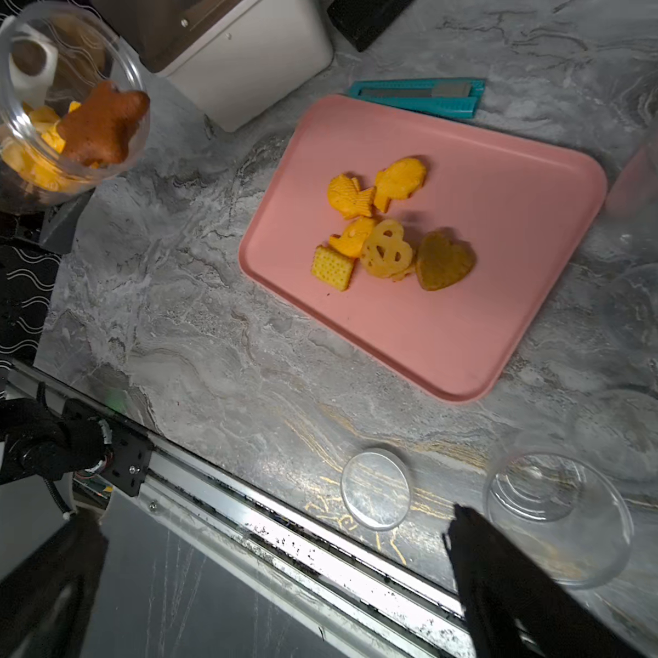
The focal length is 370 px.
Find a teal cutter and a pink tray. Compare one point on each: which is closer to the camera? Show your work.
Teal cutter: pixel (443, 97), depth ≈ 36.3 cm
Pink tray: pixel (516, 193), depth ≈ 32.7 cm
Depths: 32.7 < 36.3
Closer to the camera: pink tray
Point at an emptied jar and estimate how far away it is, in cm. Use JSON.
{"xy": [55, 51], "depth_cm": 16.5}
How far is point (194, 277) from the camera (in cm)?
50.6
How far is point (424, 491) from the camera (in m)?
0.327
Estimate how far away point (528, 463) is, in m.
0.294
